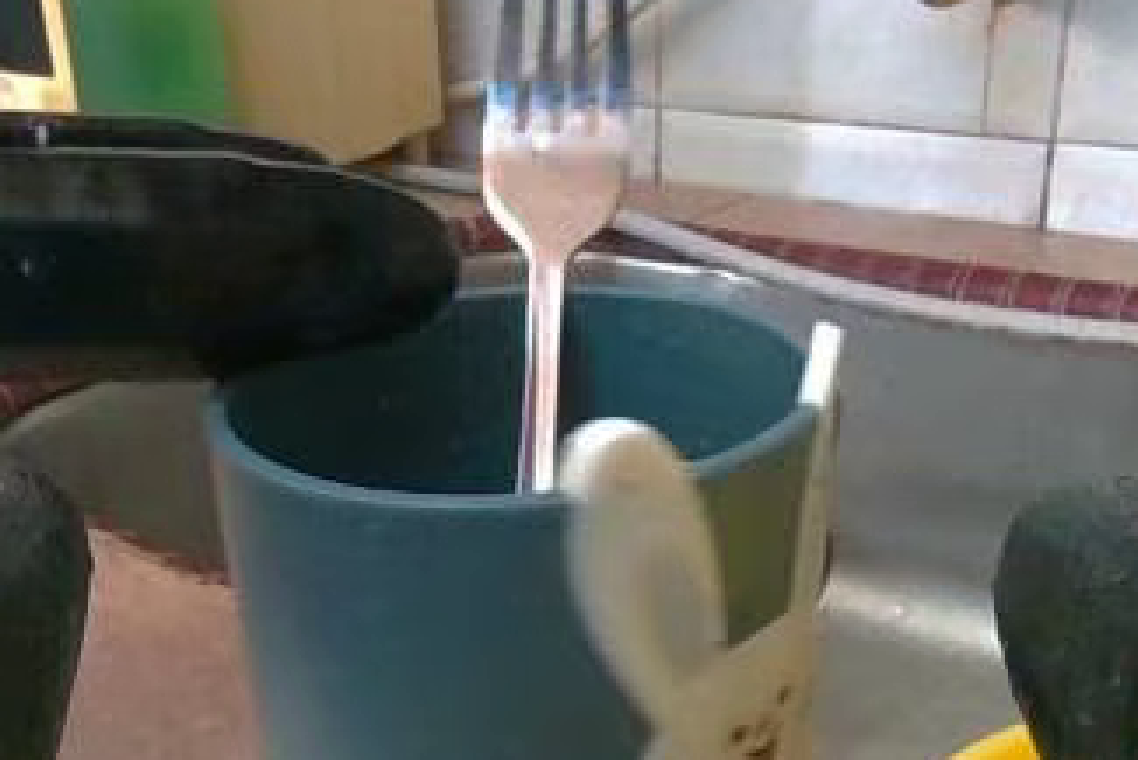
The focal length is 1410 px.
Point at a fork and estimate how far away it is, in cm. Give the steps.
Pixel: (554, 148)
Endpoints: (484, 189), (625, 189)
Apparent span = 625 - 484 = 141 px
Actual span ~ 2.2 cm
Distance = focal length * actual span / apparent span = 1410 * 2.2 / 141 = 22.0 cm
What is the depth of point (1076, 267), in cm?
53.8
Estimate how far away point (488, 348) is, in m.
0.219
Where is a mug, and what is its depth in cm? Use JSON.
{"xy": [537, 702], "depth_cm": 16.3}
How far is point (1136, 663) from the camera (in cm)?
8.1
